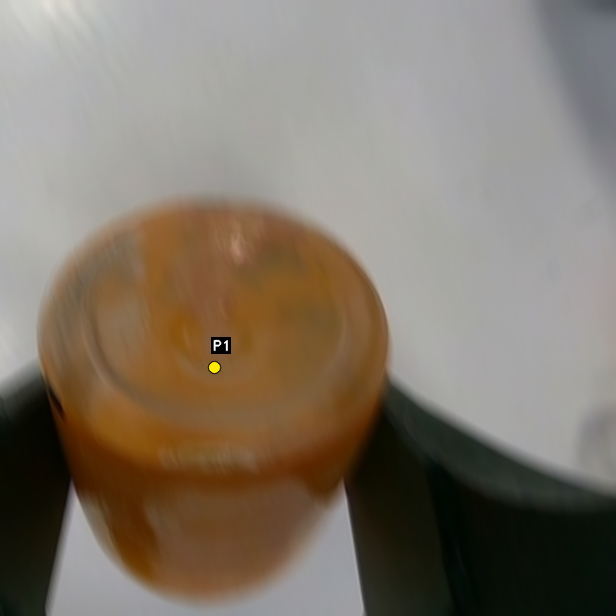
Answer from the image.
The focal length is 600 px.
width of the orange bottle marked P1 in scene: 6.4 centimetres.
